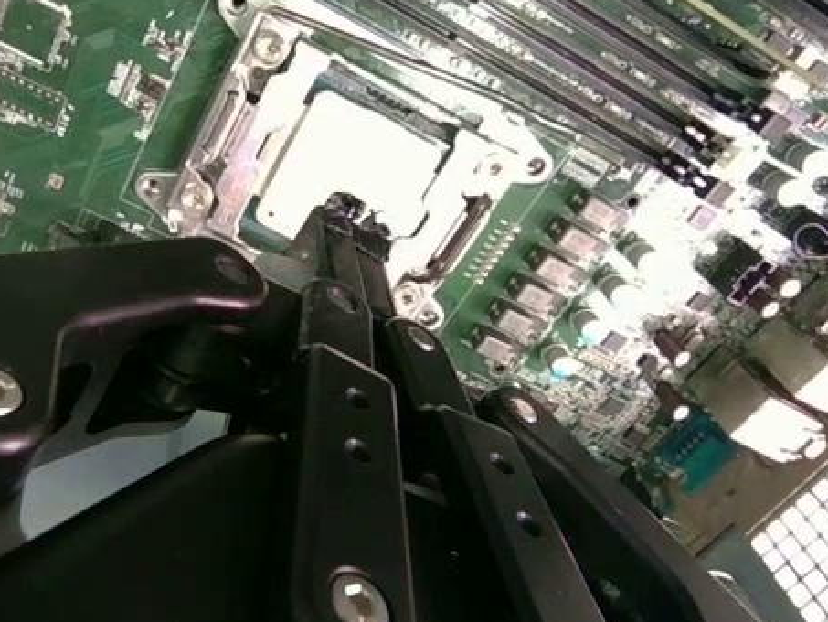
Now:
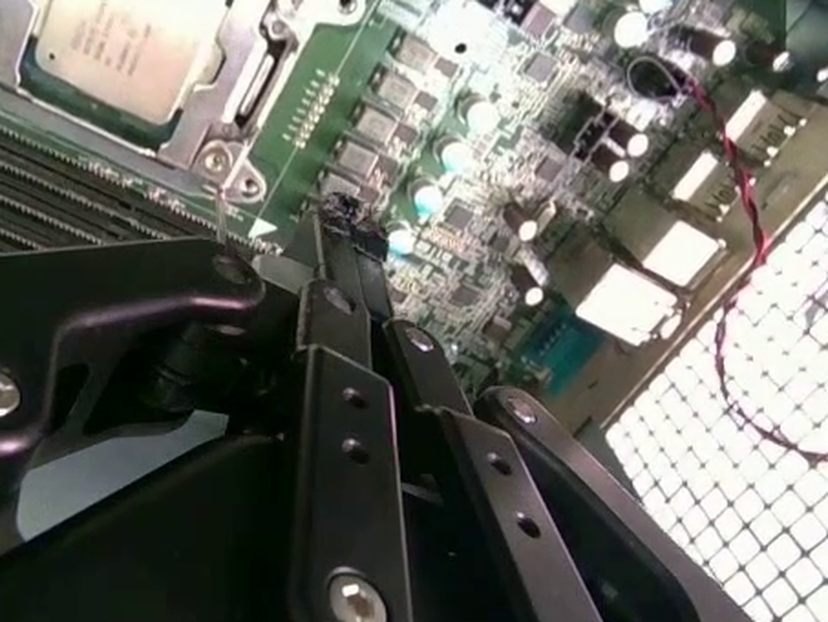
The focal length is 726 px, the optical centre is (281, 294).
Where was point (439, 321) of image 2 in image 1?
[585, 427]
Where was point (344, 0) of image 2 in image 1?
[533, 163]
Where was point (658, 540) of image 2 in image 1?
on the gripper
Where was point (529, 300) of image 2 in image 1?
[675, 416]
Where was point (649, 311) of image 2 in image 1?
[797, 434]
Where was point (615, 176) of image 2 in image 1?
[766, 313]
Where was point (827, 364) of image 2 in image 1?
out of view
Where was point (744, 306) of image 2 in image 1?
out of view
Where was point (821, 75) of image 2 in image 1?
out of view
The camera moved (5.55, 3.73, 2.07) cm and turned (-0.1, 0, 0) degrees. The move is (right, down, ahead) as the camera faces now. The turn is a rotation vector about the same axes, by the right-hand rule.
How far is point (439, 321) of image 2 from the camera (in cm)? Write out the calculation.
Match in image 1: (585, 427)
Lens distortion: small
Without the rotation = (585, 427) rotated by (0.1, 0, 0) degrees = (585, 426)
Disparity in x = 585 - 439 = 146 px
Pixels from centre = 585 - 281 = 304 px
Depth = (focal length * move right - pixels from centre * move ahead) / disparity = (726 * 5.55 - 304 * 2.07) / 146 = (4029.3 - 629.28) / 146 = 3400.02 / 146 = 23.3 cm
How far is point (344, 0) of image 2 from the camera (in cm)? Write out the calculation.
Match in image 1: (533, 163)
Lens distortion: small
Without the rotation = (533, 163) rotated by (0.1, 0, 0) degrees = (533, 162)
Disparity in x = 533 - 344 = 189 px
Pixels from centre = 533 - 281 = 252 px
Depth = (focal length * move right - pixels from centre * move ahead) / disparity = (726 * 5.55 - 252 * 2.07) / 189 = (4029.3 - 521.64) / 189 = 3507.66 / 189 = 18.6 cm
